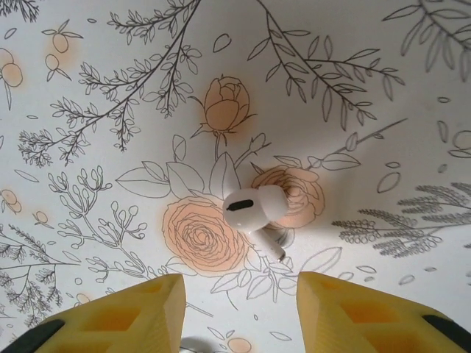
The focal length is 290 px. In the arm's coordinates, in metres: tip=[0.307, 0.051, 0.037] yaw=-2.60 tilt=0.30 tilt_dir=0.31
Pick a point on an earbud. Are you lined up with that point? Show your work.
Earbud: at (249, 209)
Where the gripper would land: (256, 246)
Gap right in the image ≈ -0.001 m
Gap up in the image ≈ 0.019 m
Image right, in the arm's axes = (cos(yaw), sin(yaw)) = (cos(-2.60), sin(-2.60)) = (-0.857, -0.516)
Image up, in the arm's axes = (-sin(yaw), cos(yaw)) = (0.516, -0.857)
Move = gap right · image right + gap up · image up = -0.001 · (-0.857, -0.516) + 0.019 · (0.516, -0.857) = (0.011, -0.016) m
Goal = tip + move = (0.307, 0.051) + (0.011, -0.016) = (0.318, 0.035) m
Length of the move = √(0.011² + (-0.016)²) = 0.019 m
Lined up (within 0.02 m)? 0.019 < 0.02, so yes
